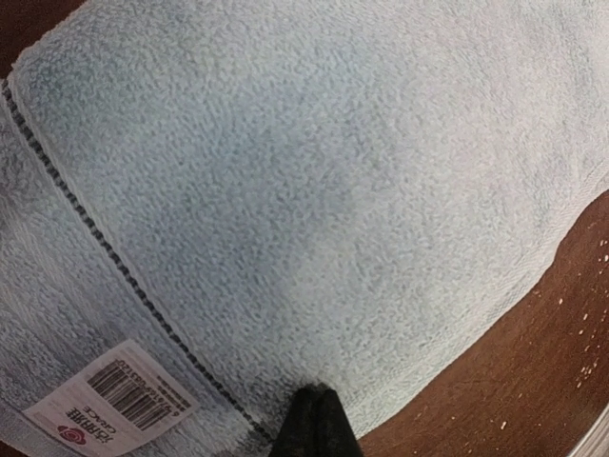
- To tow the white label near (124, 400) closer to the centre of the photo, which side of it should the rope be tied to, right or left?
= right
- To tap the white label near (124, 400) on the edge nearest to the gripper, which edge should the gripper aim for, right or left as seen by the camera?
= right
